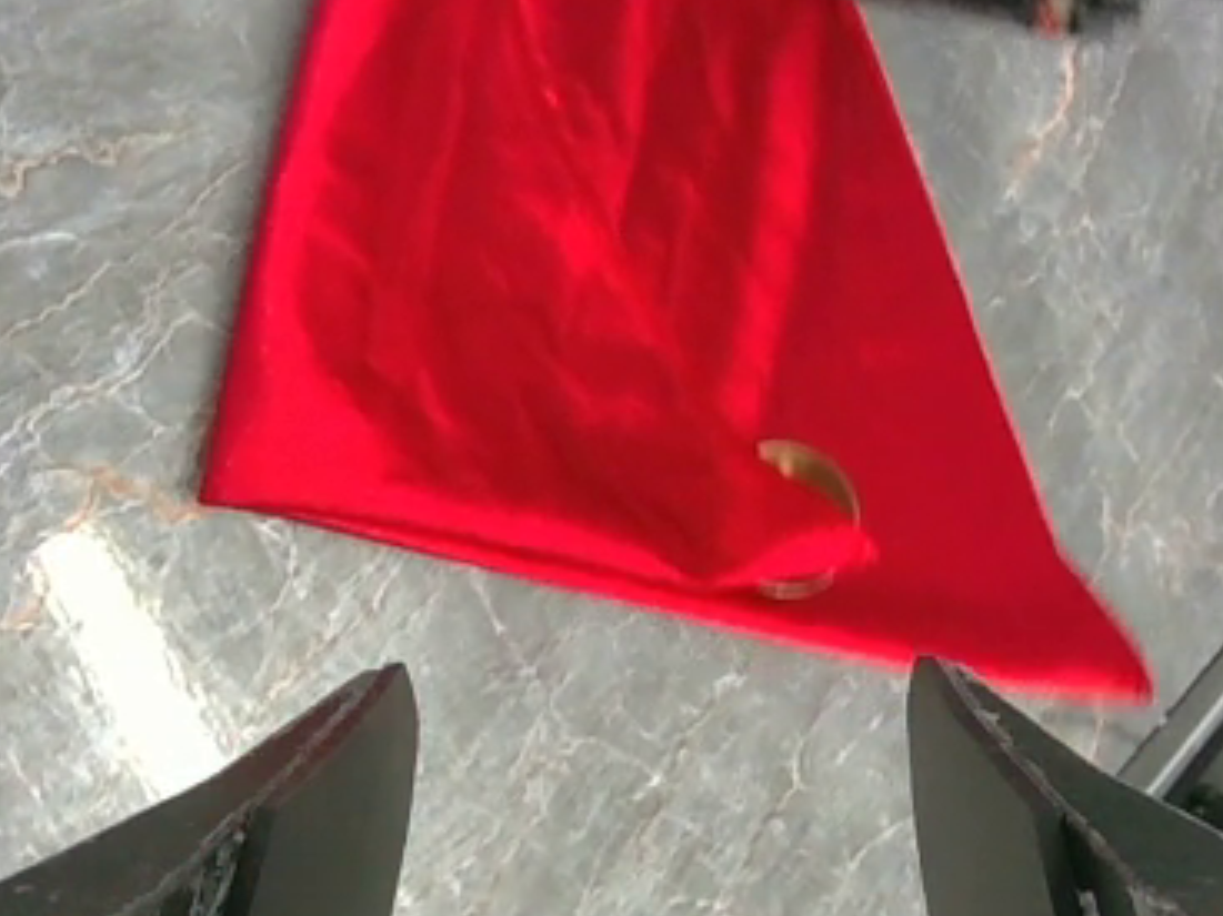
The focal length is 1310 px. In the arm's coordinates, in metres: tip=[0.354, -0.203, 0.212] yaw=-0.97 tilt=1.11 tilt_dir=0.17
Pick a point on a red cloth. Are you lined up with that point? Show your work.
Red cloth: pixel (598, 234)
Going straight down, the gripper lands at: (105, 655)
Error right in the image: about 0.137 m
Error up in the image: about 0.124 m
Image right, in the arm's axes = (cos(yaw), sin(yaw)) = (cos(-0.97), sin(-0.97)) = (0.565, -0.825)
Image up, in the arm's axes = (-sin(yaw), cos(yaw)) = (0.825, 0.565)
Move = error right * image right + error up * image up = 0.137 * (0.565, -0.825) + 0.124 * (0.825, 0.565) = (0.180, -0.043) m
Target = tip + move = (0.354, -0.203) + (0.180, -0.043) = (0.534, -0.246) m
Length of the move = sqrt(0.180^2 + (-0.043)^2) = 0.185 m
Lined up (within 0.02 m)? 0.185 >= 0.02, so no
